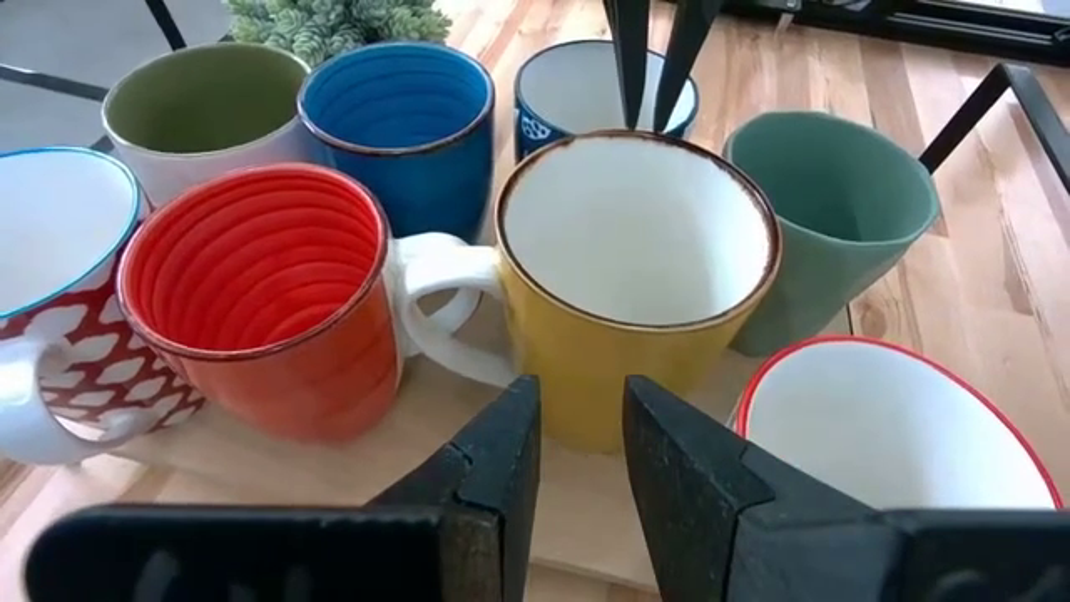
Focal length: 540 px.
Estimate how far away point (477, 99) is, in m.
0.26
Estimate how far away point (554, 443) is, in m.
0.25
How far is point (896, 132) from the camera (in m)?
0.49
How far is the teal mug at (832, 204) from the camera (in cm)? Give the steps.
Actual size ≈ 9.3 cm
Edges: (829, 116), (837, 312)
Size in the image = √((837 - 829)² + (312 - 116)²) = 196 px
Distance from the camera = focal length · actual size / size in the image = 540 · 9.3 / 196 = 25.6 cm
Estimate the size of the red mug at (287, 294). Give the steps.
Actual size ≈ 9.9 cm
Edges: (152, 217), (402, 359)
Size in the image = √((402 - 152)² + (359 - 217)²) = 288 px
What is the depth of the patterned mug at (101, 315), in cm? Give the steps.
Actual size ≈ 11.1 cm
Edges: (101, 154), (101, 452)
Size in the image = 452 - 154 = 298 px
Distance from the camera = focal length · actual size / size in the image = 540 · 11.1 / 298 = 20.1 cm
